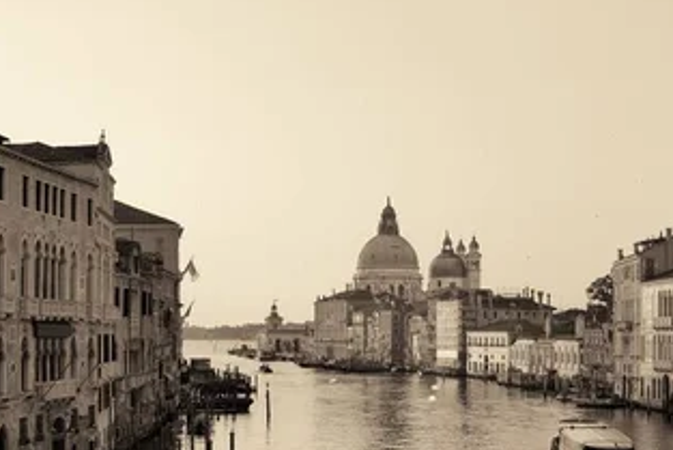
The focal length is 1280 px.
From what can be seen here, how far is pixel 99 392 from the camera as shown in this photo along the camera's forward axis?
44932mm

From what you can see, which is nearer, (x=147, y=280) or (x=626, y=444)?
(x=626, y=444)

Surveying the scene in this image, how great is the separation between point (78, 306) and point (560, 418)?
41630 mm

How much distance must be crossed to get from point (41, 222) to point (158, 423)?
1090 inches

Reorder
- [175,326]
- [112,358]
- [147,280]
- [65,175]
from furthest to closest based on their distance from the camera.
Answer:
[175,326]
[147,280]
[112,358]
[65,175]

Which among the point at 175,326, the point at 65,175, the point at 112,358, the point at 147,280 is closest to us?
the point at 65,175

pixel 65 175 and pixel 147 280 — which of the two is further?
pixel 147 280

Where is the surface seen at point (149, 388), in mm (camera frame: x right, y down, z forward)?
(-9073, 7940, 62376)

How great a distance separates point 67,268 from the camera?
132 ft

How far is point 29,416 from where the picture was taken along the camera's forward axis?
36078mm

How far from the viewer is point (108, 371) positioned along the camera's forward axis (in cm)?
4671

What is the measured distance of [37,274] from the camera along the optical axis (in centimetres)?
3743

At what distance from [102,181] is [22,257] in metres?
8.92

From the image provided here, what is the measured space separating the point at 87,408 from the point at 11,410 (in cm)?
803

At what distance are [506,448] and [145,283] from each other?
59.2 feet

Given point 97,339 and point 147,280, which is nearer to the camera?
point 97,339

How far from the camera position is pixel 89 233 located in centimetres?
4247

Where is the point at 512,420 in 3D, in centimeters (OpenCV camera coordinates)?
(1040, 1154, 7483)

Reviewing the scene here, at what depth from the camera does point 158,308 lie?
6590 centimetres

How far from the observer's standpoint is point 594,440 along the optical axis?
42793 millimetres

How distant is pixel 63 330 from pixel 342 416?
42878 millimetres

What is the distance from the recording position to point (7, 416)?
112 ft

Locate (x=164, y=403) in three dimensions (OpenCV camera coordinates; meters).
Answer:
(-9.34, 9.70, 69.73)
